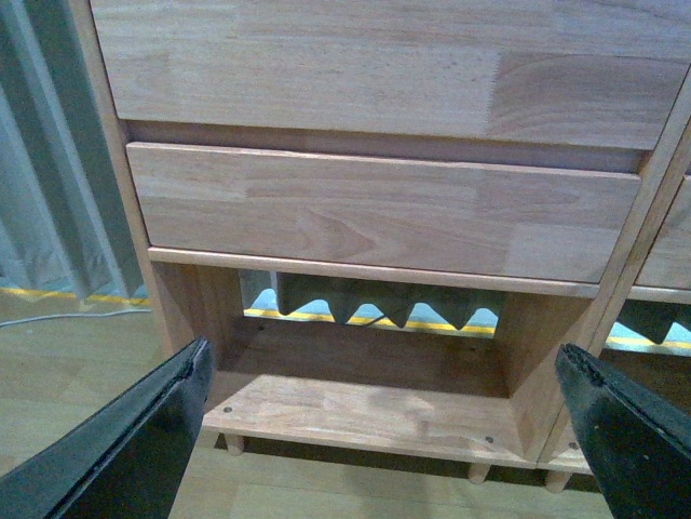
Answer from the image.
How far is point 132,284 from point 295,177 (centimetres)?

96.7

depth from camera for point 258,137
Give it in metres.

0.450

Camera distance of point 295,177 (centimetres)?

45.9

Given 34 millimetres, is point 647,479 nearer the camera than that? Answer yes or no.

no

